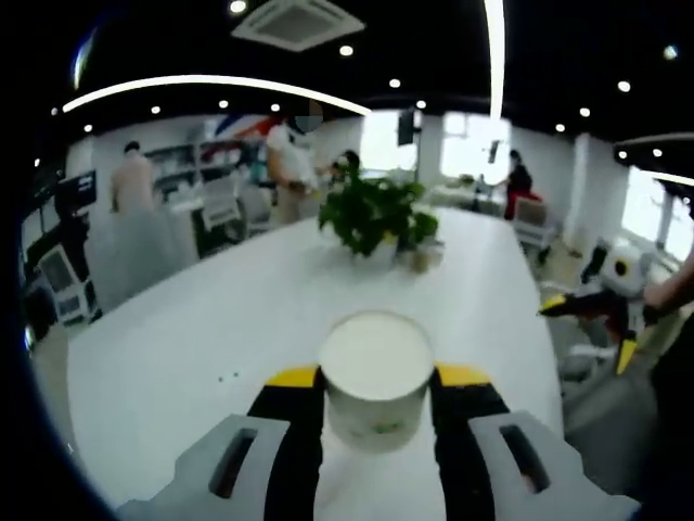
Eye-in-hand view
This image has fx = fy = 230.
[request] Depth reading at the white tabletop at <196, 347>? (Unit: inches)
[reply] Approx. 14.9in.
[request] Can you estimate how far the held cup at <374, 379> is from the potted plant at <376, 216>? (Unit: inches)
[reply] Approx. 21.5in.
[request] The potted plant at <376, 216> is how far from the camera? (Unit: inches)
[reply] Approx. 23.8in.
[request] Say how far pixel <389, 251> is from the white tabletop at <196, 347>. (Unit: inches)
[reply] Approx. 24.7in.
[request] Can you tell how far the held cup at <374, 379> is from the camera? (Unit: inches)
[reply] Approx. 3.5in.
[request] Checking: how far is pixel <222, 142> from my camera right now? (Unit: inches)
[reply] Approx. 143.7in.
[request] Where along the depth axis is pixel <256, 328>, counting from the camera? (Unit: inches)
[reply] Approx. 18.4in.
